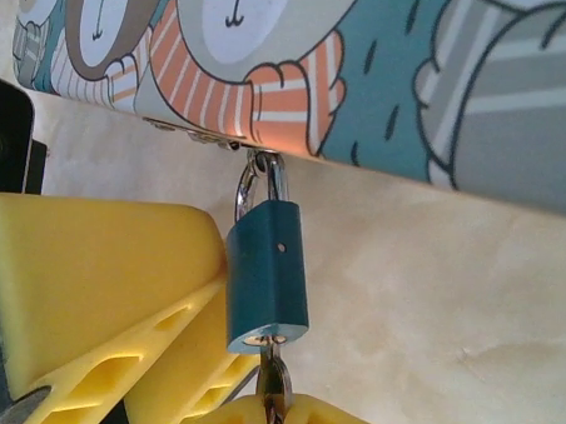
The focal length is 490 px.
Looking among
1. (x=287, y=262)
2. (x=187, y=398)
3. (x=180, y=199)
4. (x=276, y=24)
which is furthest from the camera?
(x=180, y=199)

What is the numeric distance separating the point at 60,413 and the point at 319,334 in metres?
0.08

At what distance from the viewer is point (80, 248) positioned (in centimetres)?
7.7

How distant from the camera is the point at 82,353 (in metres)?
0.07

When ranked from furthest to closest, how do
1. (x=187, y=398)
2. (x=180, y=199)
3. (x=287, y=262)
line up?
(x=180, y=199) → (x=187, y=398) → (x=287, y=262)

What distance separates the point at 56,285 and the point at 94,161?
8.46 inches

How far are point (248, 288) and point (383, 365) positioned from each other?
60 mm

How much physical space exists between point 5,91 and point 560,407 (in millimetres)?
172

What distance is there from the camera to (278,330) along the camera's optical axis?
3.48 inches

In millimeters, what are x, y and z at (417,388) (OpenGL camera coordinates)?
(34, -45, -124)

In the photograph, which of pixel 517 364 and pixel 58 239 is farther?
pixel 517 364

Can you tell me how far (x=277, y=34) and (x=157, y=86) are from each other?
0.096 feet

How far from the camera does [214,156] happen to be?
0.633 feet

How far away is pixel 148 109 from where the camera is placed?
0.09 meters

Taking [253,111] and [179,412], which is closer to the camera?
[253,111]

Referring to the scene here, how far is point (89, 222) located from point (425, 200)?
83mm

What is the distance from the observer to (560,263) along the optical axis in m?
0.10

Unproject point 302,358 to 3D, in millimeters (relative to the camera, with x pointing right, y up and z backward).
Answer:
(6, -46, -152)

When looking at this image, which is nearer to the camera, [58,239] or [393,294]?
[58,239]

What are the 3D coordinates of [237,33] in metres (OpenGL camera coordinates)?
(-0.006, 0.025, -0.069)

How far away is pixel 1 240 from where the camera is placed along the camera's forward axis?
7.2 centimetres

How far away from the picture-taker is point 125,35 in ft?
0.30

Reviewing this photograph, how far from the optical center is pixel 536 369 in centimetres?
10.5
